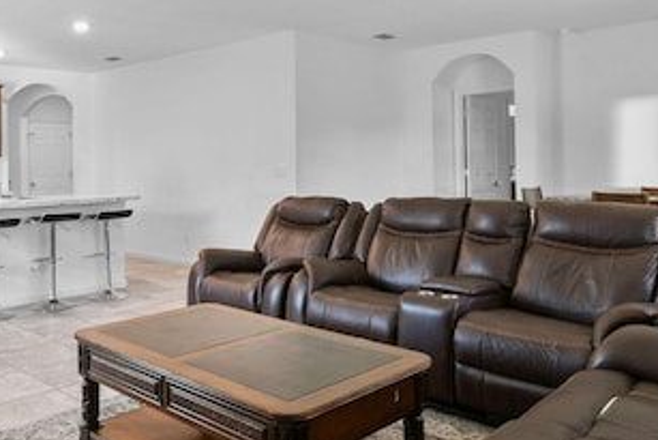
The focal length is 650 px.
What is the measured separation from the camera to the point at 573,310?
3.38 meters

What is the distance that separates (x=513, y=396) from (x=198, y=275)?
2.11 m

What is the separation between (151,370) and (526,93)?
6.18m

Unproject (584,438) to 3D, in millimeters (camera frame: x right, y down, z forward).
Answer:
(676, 591, 1929)

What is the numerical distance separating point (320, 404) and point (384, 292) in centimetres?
192

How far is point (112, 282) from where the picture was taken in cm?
615

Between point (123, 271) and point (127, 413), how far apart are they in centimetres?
361

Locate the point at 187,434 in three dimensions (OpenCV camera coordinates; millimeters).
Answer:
(-587, 875, 2646)

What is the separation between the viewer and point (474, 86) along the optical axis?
8.57m

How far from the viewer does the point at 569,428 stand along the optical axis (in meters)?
1.98

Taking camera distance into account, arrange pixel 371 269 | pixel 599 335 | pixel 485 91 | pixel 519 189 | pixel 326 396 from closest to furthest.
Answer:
pixel 326 396
pixel 599 335
pixel 371 269
pixel 519 189
pixel 485 91

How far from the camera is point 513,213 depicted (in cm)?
380

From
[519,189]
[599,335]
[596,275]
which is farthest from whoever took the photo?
[519,189]

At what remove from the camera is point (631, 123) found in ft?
24.1

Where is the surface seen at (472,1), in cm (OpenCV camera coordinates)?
(123, -194, 593)

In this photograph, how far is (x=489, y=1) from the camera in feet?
19.6

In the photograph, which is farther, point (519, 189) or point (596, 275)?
point (519, 189)

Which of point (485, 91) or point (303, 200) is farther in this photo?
point (485, 91)

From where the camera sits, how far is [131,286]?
254 inches

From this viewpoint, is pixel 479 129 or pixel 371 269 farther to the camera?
pixel 479 129

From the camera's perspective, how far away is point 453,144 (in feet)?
27.9

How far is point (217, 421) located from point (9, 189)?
7.48 meters

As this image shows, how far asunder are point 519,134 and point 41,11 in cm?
517
